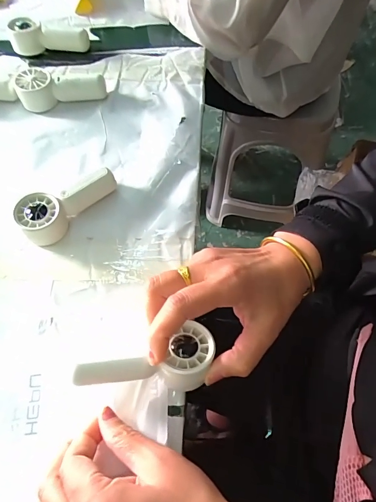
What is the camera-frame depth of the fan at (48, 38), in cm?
49.3
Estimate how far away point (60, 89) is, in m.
0.427
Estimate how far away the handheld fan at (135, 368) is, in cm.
26.3
